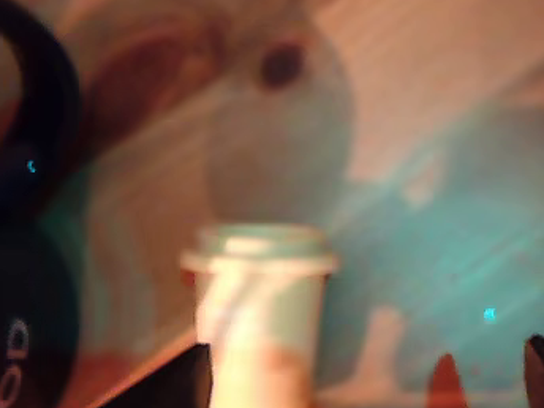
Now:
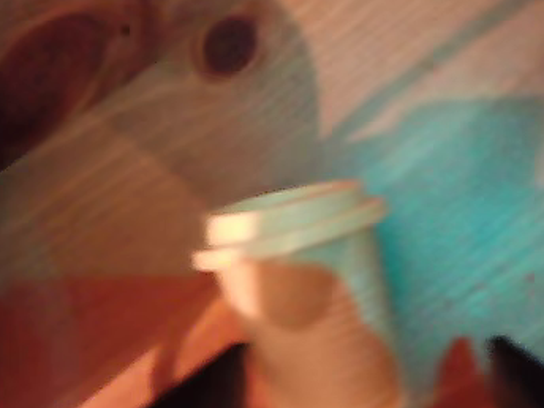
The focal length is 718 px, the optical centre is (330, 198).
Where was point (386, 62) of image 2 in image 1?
[407, 81]
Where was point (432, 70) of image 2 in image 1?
[444, 88]
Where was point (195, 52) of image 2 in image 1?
[254, 70]
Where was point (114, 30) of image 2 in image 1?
[189, 51]
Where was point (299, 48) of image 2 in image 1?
[337, 68]
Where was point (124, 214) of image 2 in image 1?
[192, 196]
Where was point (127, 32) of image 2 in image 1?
[200, 52]
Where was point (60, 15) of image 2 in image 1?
[147, 38]
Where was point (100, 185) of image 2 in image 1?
[174, 173]
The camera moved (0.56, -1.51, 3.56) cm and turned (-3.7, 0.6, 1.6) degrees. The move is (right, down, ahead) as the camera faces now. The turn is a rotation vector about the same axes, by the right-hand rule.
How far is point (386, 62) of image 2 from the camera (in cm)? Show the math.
In image 1: (407, 81)
Lens distortion: small
Without the rotation = (407, 81) rotated by (3.7, -0.6, -1.6) degrees = (396, 31)
Parallax in y = 31 - 62 = -31 px
Pixels from centre = 31 - 198 = -167 px
Depth = (focal length * move down - pixels from centre * move ahead) / parallax = (718 * (-1.51) - (-167) * 3.56) / (-31) = (-1084.18 - (-594.52)) / (-31) = -489.66 / (-31) = 15.8 cm
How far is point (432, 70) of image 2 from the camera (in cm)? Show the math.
In image 1: (444, 88)
Lens distortion: small
Without the rotation = (444, 88) rotated by (3.7, -0.6, -1.6) degrees = (434, 37)
Parallax in y = 37 - 70 = -33 px
Pixels from centre = 37 - 198 = -161 px
Depth = (focal length * move down - pixels from centre * move ahead) / parallax = (718 * (-1.51) - (-161) * 3.56) / (-33) = (-1084.18 - (-573.16)) / (-33) = -511.02 / (-33) = 15.5 cm
